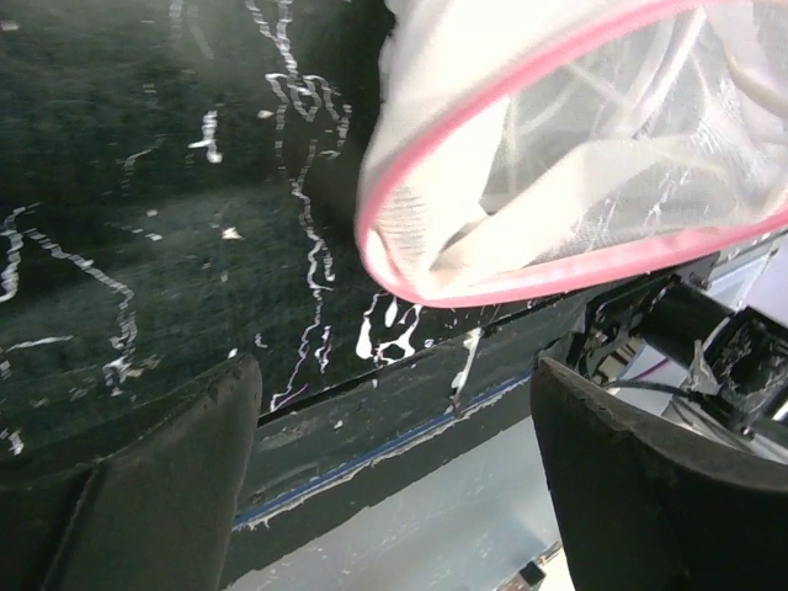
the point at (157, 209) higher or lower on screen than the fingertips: higher
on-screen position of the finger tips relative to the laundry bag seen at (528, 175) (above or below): below
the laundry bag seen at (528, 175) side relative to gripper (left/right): right
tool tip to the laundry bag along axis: 87 millimetres
